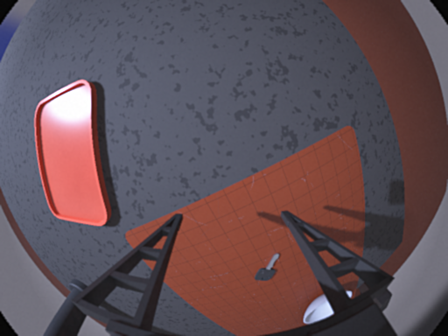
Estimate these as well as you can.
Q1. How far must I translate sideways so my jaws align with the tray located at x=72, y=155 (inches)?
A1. Maybe 7.8 in to the left.

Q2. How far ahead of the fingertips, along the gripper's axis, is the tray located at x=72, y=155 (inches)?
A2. 1.8 in or so.

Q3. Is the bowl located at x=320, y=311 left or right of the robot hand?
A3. Going by the photo, right.

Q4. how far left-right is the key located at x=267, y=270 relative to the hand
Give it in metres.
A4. I'd say 0.054 m to the right.

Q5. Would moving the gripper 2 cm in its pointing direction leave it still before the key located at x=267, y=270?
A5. Yes

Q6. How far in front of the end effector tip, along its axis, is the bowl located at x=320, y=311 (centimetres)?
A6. Still 2.1 cm.

